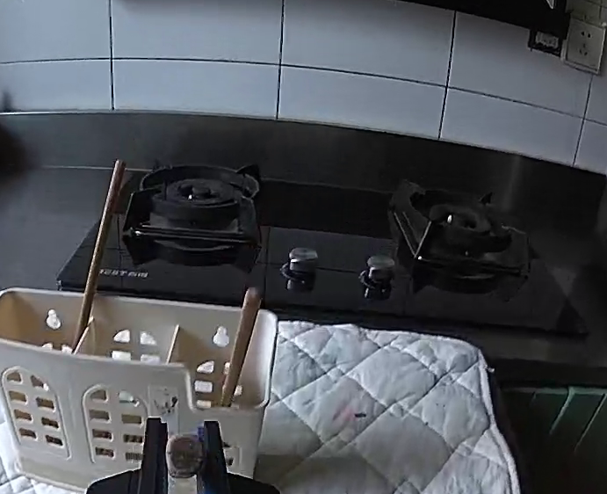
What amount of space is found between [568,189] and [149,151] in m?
0.897

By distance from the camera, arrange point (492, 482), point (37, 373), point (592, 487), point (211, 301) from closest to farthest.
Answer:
point (37, 373) < point (492, 482) < point (211, 301) < point (592, 487)

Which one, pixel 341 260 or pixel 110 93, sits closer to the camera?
pixel 341 260

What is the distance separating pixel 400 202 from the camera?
37.22 inches

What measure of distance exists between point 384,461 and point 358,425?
0.148ft

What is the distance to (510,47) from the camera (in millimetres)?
986

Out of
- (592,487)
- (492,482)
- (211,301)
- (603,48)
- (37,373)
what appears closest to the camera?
(37,373)

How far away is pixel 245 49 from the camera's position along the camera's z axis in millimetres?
989

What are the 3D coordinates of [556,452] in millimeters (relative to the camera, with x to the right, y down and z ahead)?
(399, 288, 715)

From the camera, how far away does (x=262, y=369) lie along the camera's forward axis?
1.173ft

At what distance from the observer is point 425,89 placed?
3.377 ft

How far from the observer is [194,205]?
807mm

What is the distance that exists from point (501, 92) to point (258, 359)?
35.22 inches

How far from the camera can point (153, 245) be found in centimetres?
77.6

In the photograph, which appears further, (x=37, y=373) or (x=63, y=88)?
(x=63, y=88)

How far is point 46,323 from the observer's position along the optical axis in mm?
360

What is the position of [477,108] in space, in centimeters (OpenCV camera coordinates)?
(36.4, -28.2, 104.6)

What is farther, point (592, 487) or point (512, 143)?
point (512, 143)

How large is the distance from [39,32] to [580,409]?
115.9cm

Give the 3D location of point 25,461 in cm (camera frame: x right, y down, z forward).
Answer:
(-21.2, 16.7, 35.6)

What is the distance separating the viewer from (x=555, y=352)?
2.194 ft

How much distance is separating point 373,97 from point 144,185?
0.483m

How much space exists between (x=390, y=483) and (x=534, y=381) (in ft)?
1.092
